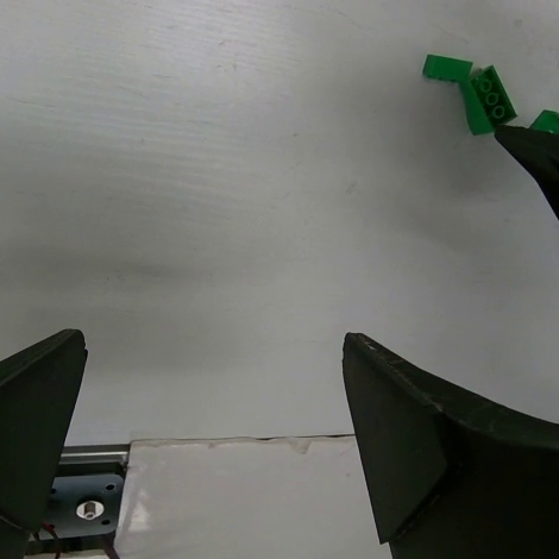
If the camera pans right, will the small green lego @ 552,121 drift toward the middle of the frame?
(1) yes
(2) no
(1) yes
With sorted(objs, key=lambda o: o.x), would the small green brick @ 441,68 appear after or before a detection at the image's centre column?
(1) after
(2) before
(1) after
If the gripper drifted off the small green lego @ 552,121 and ended up over the small green brick @ 441,68, which way did it drift, left or right?
(1) left
(2) right
(1) left
